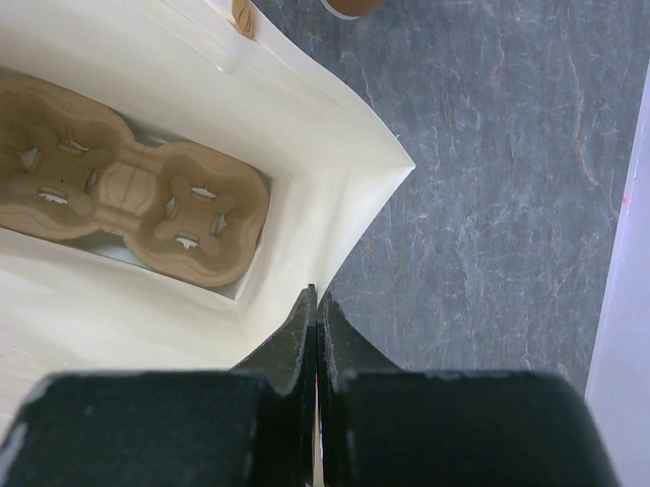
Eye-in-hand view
[request] Work out how far pixel x=308, y=295 is from the camera's viewpoint.
[reply] 0.137 metres.
[request] Report the depth value at the moulded cup carrier located at x=143, y=198.
[reply] 0.295 metres.
[request] I'd like to know which is nearer the camera: pixel x=329, y=354 or pixel x=597, y=252.
[reply] Pixel x=329, y=354.
[request] In this picture, how far from the camera is pixel x=111, y=162?
[reply] 0.289 metres.
